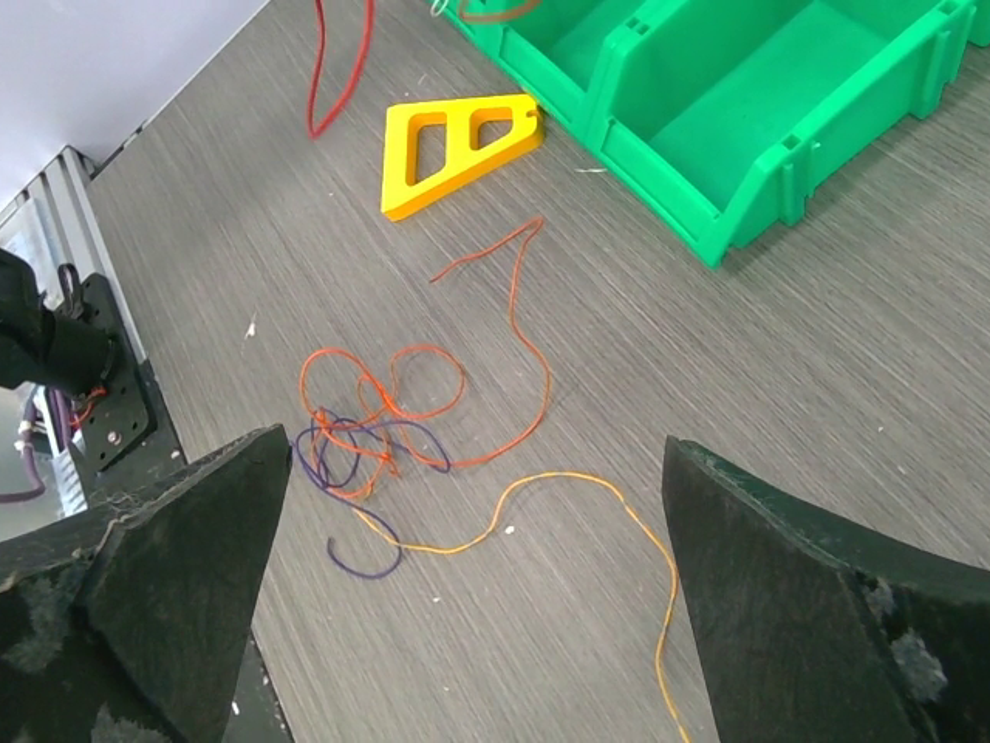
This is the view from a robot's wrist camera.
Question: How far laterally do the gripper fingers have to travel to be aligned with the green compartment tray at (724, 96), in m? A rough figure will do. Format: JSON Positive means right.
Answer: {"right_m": 0.15}

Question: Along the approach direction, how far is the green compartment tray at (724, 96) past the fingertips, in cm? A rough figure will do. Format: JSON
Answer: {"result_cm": 32}

